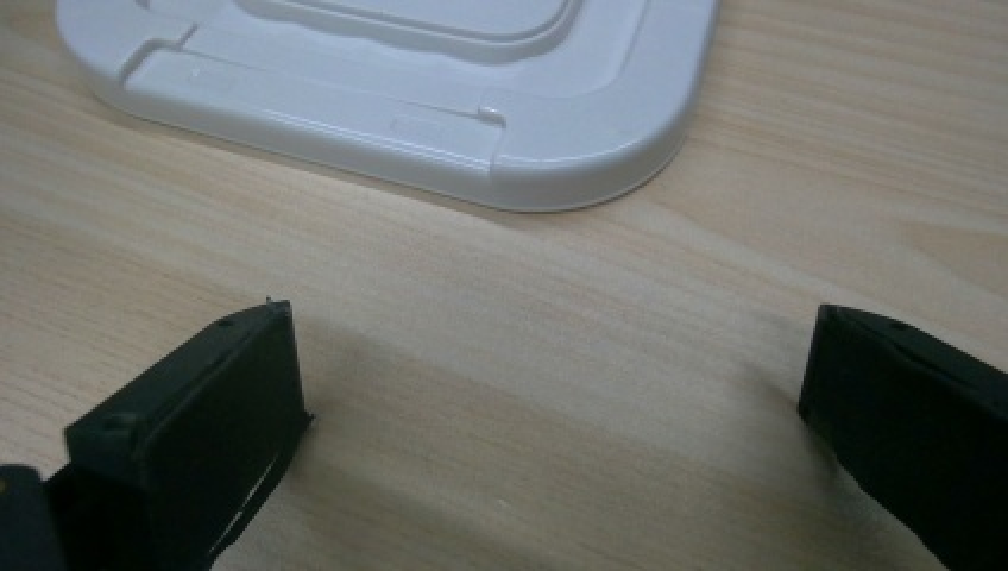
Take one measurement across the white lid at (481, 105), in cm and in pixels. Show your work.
Physical size ≈ 13.9 cm
Edge pixels: (117, 105), (690, 105)
Size in the image = 690 - 117 = 573 px
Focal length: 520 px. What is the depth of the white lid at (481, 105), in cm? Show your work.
Distance from the camera = focal length × physical size / size in the image = 520 × 13.9 / 573 = 12.6 cm
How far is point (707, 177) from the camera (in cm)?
12.1
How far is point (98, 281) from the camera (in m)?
0.110
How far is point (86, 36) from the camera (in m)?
0.128
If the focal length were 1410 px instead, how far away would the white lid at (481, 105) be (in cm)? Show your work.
Distance from the camera = focal length × physical size / size in the image = 1410 × 13.9 / 573 = 34.2 cm
